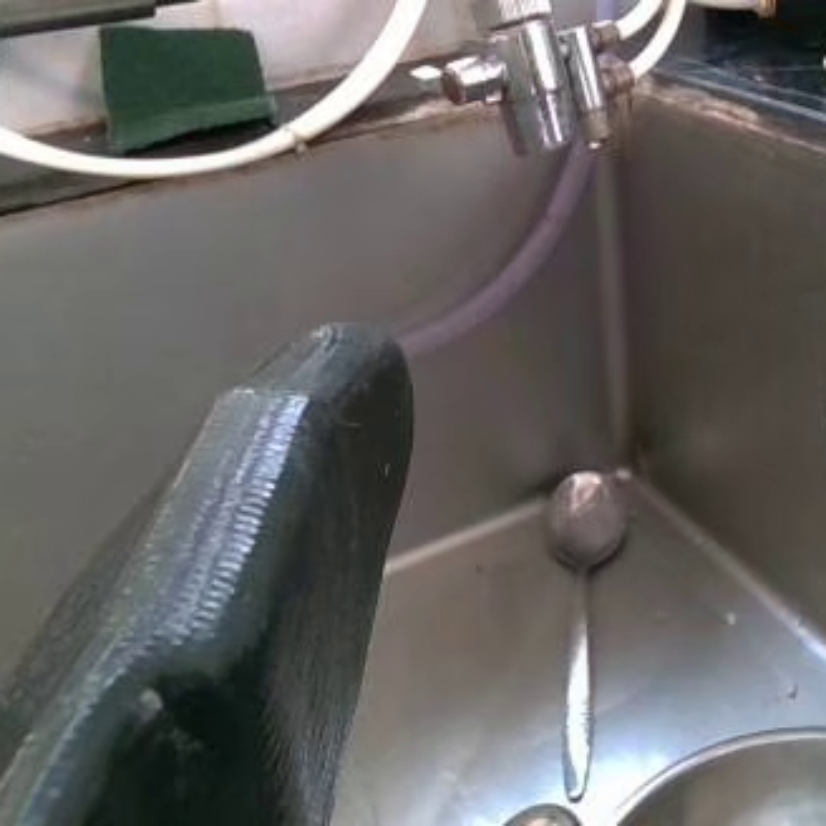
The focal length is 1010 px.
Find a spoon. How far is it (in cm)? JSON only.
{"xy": [588, 522], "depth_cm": 48.7}
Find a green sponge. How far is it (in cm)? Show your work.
Pixel: (172, 81)
Endpoints: (103, 90), (263, 73)
Span in pixels = √((263 − 103)² + (90 − 73)²) = 161 px
Real span ≈ 6.2 cm
Distance = focal length × real span ÷ span in pixels = 1010 × 6.2 ÷ 161 = 38.9 cm
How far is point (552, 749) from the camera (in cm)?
39.8
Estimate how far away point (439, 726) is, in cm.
41.2
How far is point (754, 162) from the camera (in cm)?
37.6
